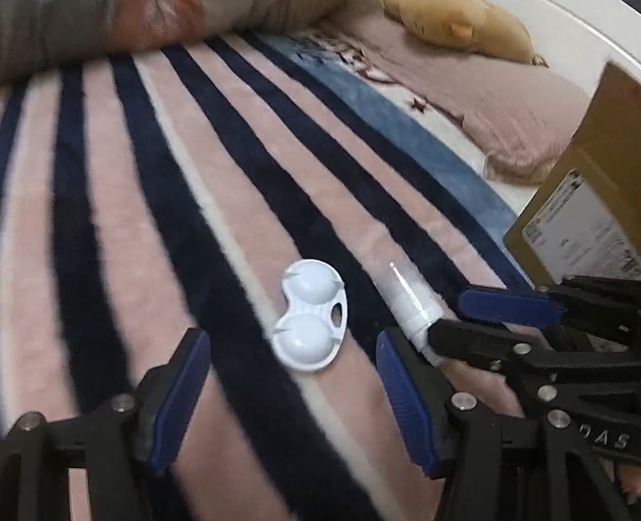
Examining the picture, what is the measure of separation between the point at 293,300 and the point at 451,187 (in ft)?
0.642

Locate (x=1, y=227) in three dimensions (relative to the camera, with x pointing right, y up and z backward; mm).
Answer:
(-201, 19, -148)

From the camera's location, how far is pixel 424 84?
40.0 centimetres

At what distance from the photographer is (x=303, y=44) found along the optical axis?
0.462 metres

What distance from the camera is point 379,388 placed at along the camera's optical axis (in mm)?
158

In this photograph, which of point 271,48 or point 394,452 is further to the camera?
point 271,48

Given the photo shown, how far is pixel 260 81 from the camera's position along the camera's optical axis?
0.340 m

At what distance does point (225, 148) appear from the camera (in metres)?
0.245

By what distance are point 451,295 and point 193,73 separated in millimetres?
342

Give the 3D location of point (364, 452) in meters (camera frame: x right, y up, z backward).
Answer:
(0.021, -0.085, -0.137)

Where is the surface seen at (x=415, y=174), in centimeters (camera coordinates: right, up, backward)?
(8.3, 7.3, -28.5)

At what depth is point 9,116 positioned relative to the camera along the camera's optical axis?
0.214m

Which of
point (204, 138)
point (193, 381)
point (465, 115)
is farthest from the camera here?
point (465, 115)

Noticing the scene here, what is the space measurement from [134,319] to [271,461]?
0.091 meters

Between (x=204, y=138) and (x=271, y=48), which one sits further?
(x=271, y=48)

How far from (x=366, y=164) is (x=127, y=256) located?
0.646 ft

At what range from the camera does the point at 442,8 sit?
0.350 m

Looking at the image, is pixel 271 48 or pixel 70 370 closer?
pixel 70 370

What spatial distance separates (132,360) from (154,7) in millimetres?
407

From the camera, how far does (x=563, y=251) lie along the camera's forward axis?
21.0 cm

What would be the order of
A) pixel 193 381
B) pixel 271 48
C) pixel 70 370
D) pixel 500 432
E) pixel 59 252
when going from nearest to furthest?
pixel 500 432 → pixel 193 381 → pixel 70 370 → pixel 59 252 → pixel 271 48

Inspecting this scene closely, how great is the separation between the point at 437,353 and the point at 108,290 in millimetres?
166

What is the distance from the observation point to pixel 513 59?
41.6 cm
